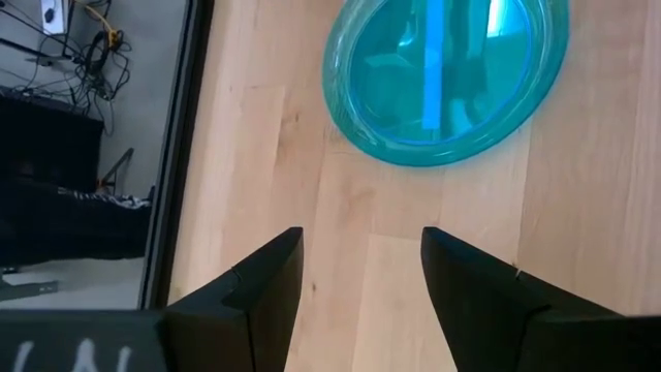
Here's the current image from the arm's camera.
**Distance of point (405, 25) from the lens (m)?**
~0.242 meters

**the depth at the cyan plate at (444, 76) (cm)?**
~22.4 centimeters

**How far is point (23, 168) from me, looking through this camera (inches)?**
~72.7 inches

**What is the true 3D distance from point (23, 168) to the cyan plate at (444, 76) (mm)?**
~2426 millimeters

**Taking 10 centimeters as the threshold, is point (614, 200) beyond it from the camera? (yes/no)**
Yes

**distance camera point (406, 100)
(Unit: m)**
~0.236 meters

